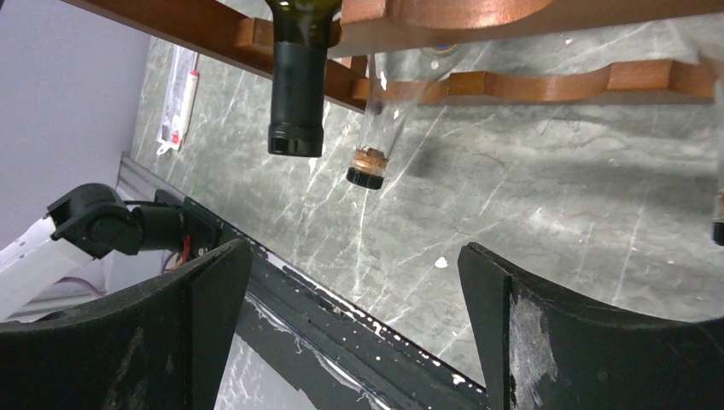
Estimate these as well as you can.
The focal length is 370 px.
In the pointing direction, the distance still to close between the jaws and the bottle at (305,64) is 3.7 in.
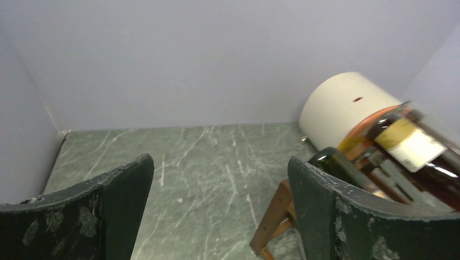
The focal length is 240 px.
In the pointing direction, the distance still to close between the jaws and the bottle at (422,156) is 5.3 in.
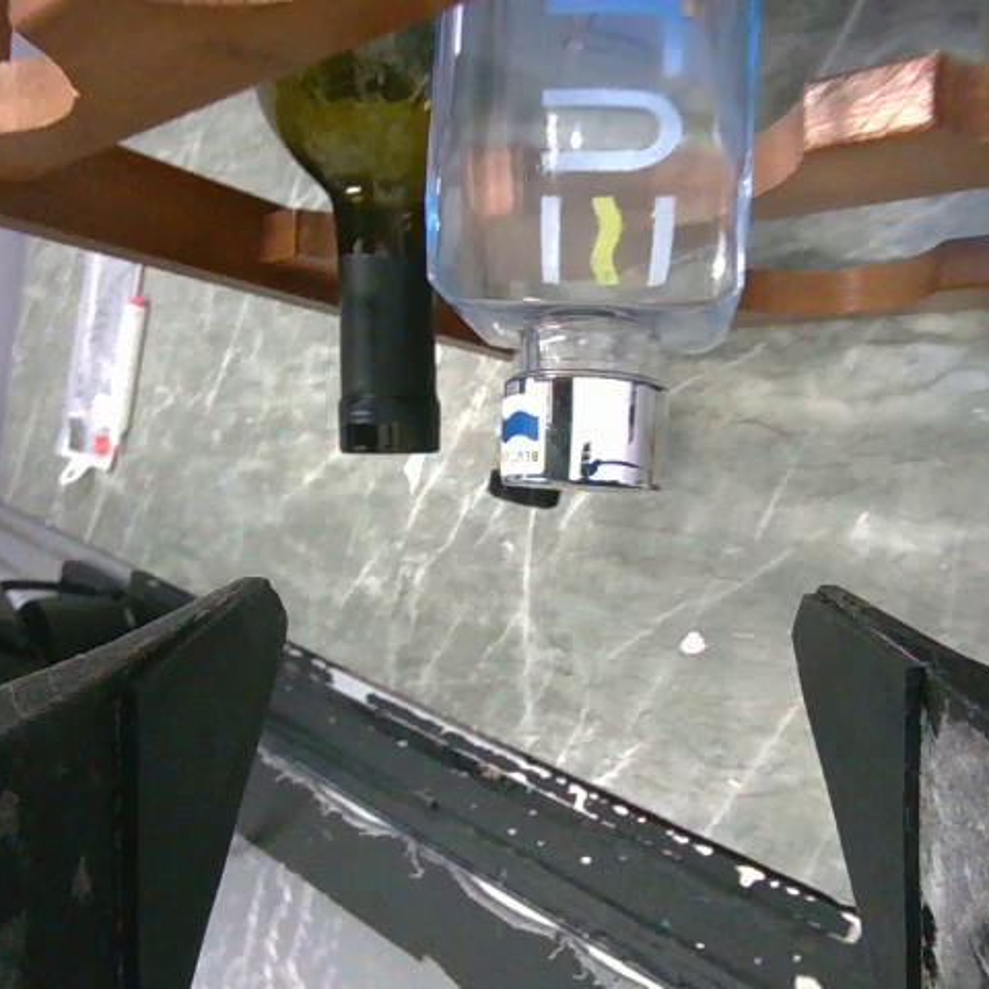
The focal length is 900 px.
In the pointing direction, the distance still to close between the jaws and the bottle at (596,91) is 3.0 in.
